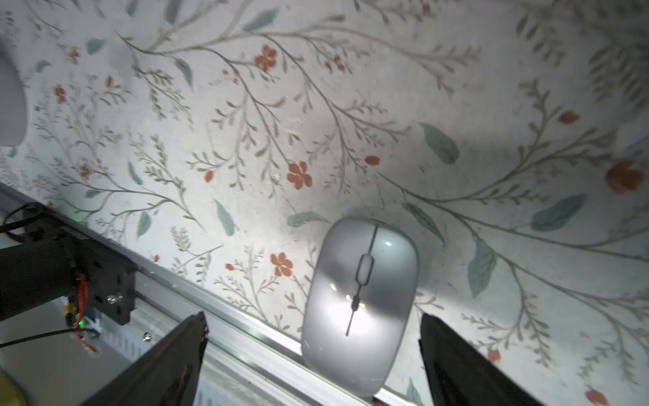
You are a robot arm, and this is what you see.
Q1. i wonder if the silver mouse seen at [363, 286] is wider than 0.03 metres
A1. Yes.

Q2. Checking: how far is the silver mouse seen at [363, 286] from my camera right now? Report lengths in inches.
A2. Approximately 4.9 inches.

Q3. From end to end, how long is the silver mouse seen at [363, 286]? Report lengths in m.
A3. Approximately 0.097 metres.

